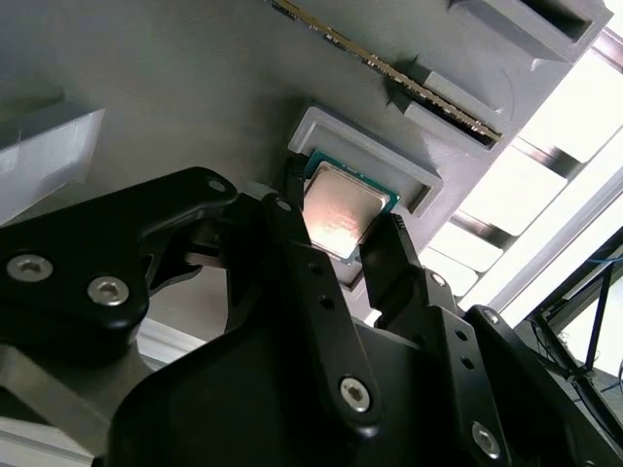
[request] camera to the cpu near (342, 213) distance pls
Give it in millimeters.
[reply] About 148 mm.
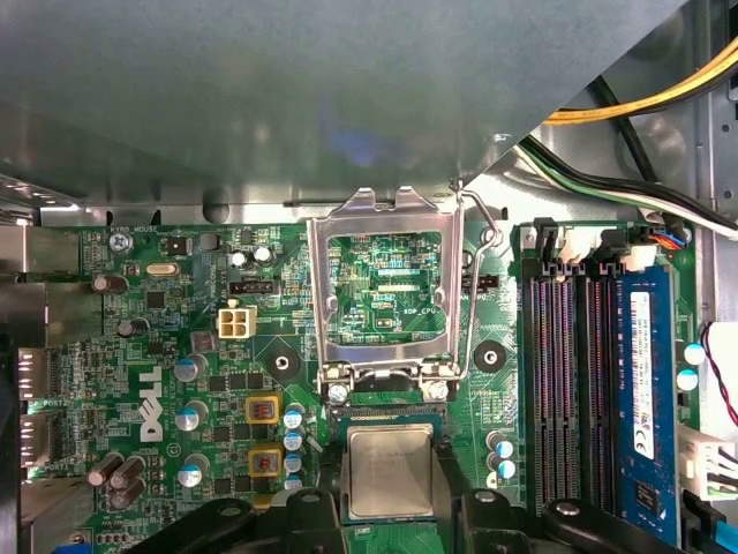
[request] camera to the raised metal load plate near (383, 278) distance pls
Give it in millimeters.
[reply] About 166 mm.
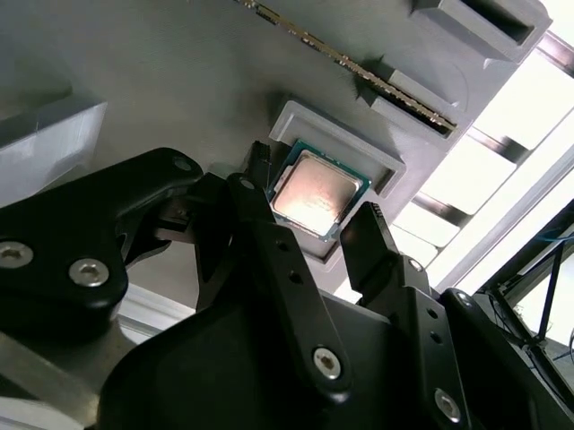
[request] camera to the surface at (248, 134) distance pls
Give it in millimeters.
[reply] About 156 mm.
